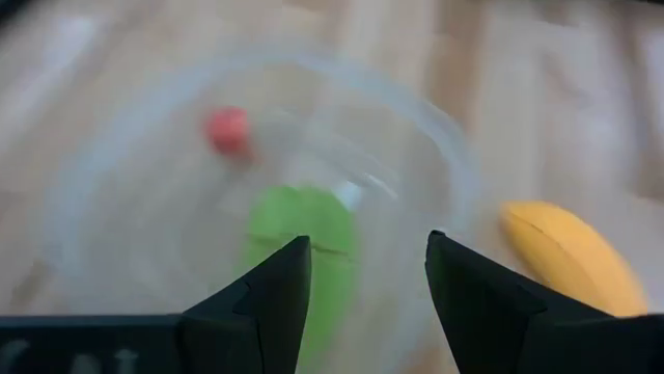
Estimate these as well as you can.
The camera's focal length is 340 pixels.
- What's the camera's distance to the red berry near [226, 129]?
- Relative to the camera, the red berry near [226, 129] sits at a depth of 19.1 centimeters.
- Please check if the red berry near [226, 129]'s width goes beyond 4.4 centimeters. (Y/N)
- N
